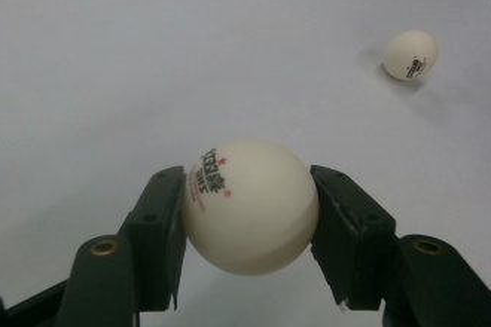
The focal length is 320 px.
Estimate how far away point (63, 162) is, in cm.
19.6
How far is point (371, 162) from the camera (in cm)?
23.0
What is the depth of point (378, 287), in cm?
7.2
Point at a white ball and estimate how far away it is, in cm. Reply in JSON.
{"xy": [409, 60], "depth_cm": 25.8}
